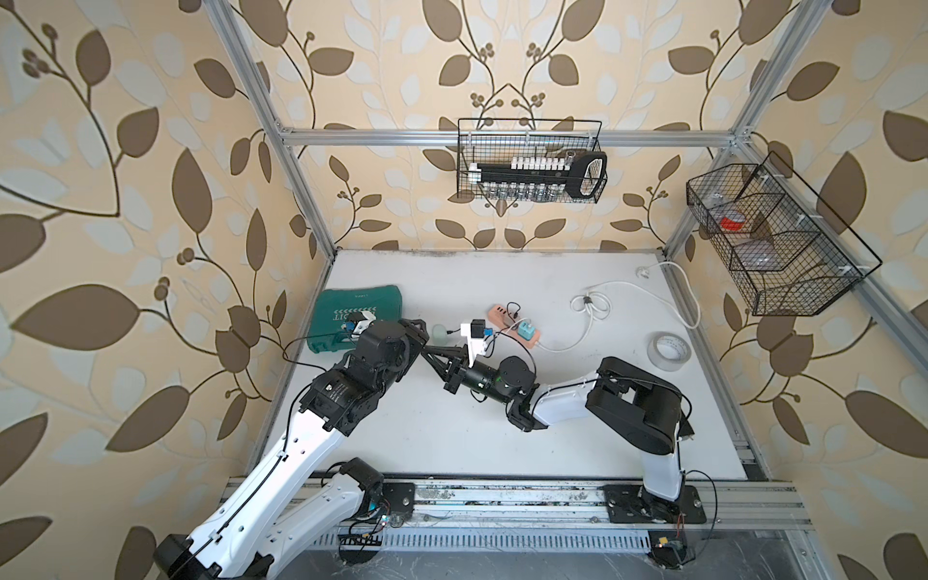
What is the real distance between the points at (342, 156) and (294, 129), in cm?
13.0
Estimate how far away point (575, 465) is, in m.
0.812
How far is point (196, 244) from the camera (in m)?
0.696
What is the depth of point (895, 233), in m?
0.586
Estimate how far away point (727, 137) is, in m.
0.930
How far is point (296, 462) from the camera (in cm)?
44.0
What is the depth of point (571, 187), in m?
0.876
